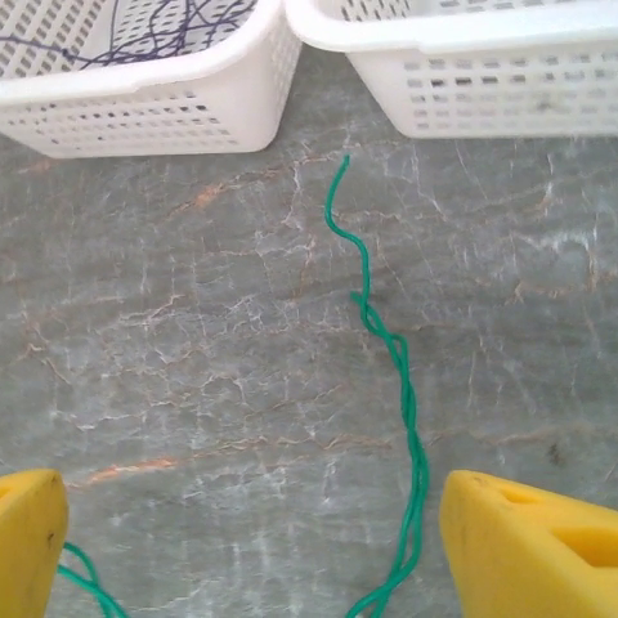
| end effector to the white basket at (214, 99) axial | 20.8 cm |
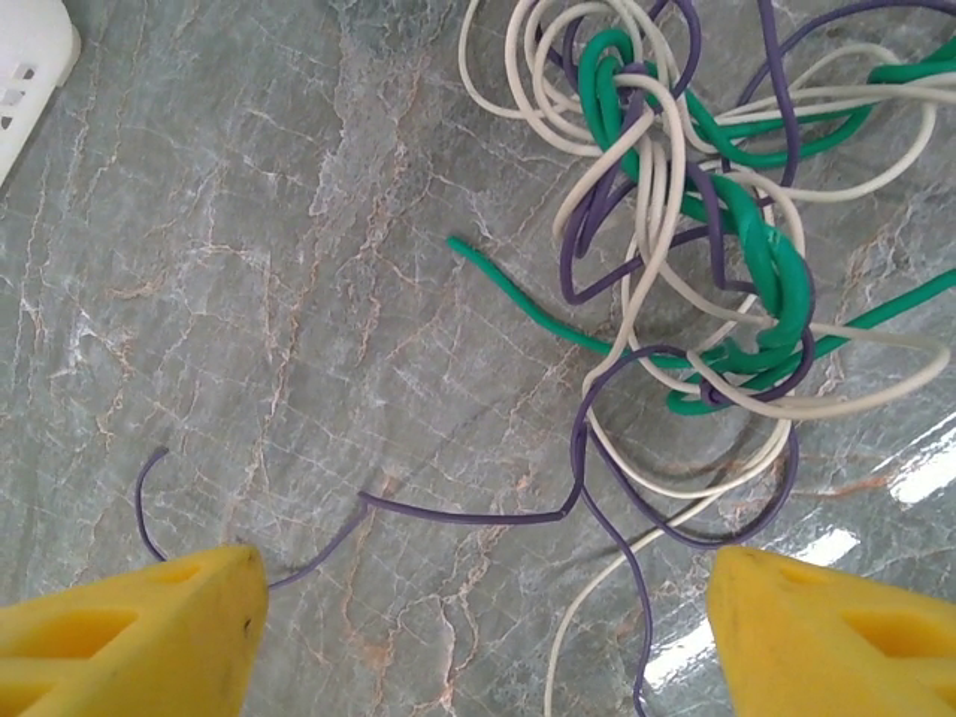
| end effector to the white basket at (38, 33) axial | 13.7 cm |
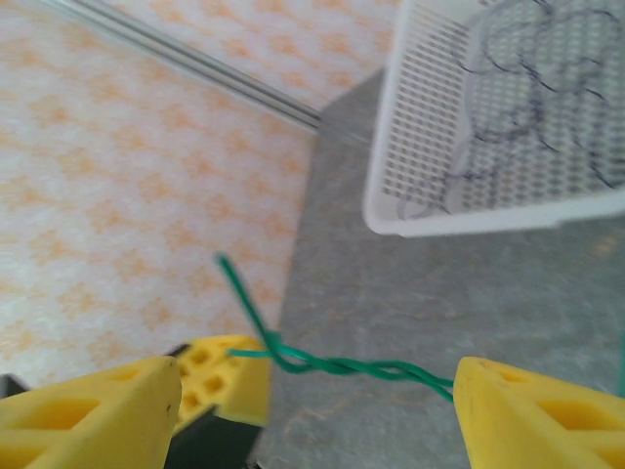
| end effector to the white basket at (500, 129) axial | 35.0 cm |
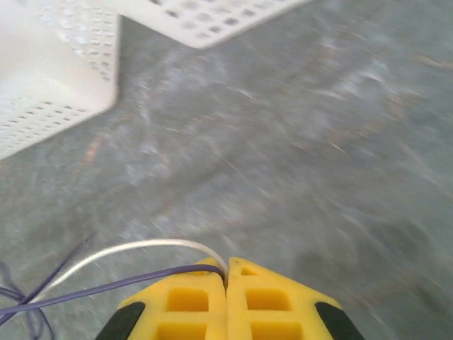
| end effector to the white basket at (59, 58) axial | 10.9 cm |
